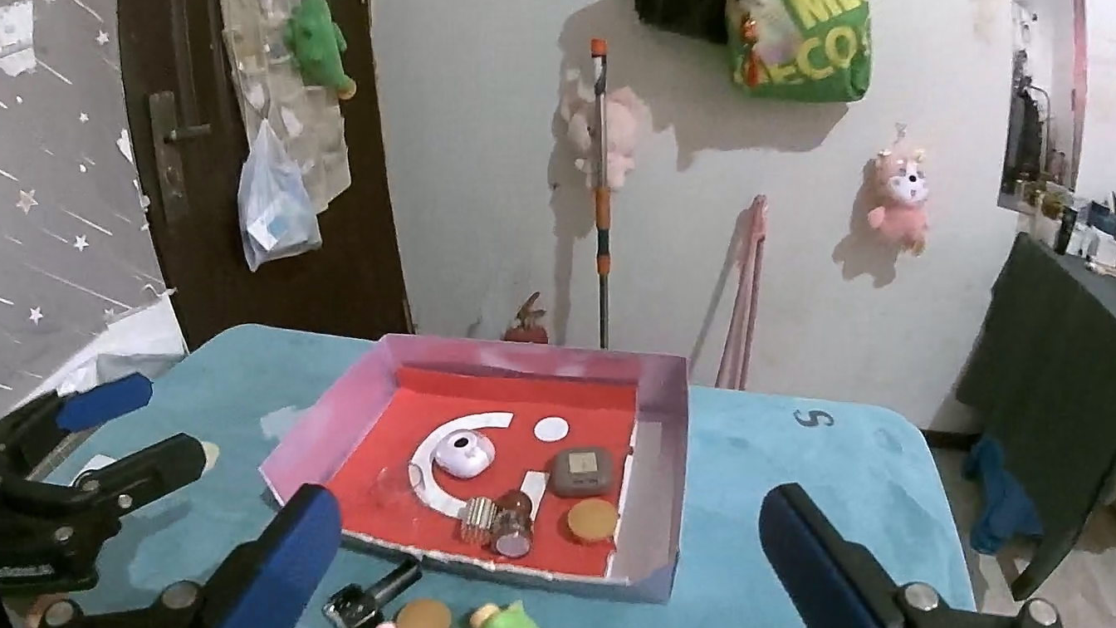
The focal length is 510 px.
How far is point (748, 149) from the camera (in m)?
1.093
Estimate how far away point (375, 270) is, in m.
1.461
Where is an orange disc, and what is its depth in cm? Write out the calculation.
Position in the image: (591, 522)
Opposite edges: (565, 520), (617, 520)
Size in pixels = 617 - 565 = 52 px
Physical size ~ 3.9 cm
Distance from the camera = focal length * physical size / size in pixels = 510 * 3.9 / 52 = 38.2 cm
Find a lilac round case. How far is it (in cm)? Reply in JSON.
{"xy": [465, 453], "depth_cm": 42.2}
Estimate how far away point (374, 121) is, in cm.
132.0
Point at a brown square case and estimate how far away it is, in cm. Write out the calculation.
Position in the image: (583, 473)
Opposite edges: (549, 472), (612, 472)
Size in pixels = 612 - 549 = 63 px
Physical size ~ 5.1 cm
Distance from the camera = focal length * physical size / size in pixels = 510 * 5.1 / 63 = 41.3 cm
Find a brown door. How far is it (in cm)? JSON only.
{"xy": [190, 15], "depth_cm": 65.8}
